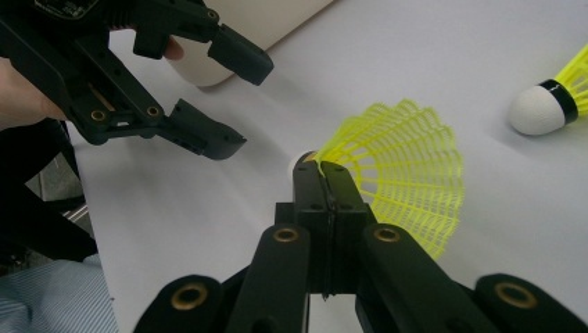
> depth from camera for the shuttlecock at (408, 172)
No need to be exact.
From the viewpoint of this photo, the shuttlecock at (408, 172) is 153mm away.
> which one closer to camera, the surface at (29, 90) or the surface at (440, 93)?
Of the surface at (29, 90) and the surface at (440, 93), the shallower in depth is the surface at (29, 90).
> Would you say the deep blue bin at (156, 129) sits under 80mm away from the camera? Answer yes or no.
This image doesn't seem to have a deep blue bin in it.
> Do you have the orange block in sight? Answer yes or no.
No
